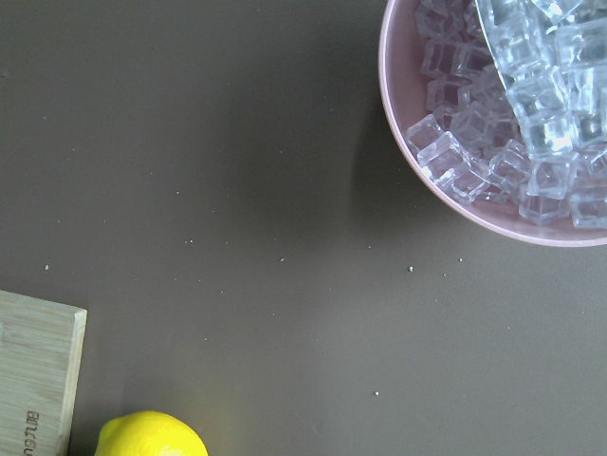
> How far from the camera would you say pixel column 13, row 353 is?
347 millimeters
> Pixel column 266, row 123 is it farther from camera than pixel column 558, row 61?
yes
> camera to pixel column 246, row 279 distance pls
348 millimeters
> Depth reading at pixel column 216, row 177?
347 millimeters
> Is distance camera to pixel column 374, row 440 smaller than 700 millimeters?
yes
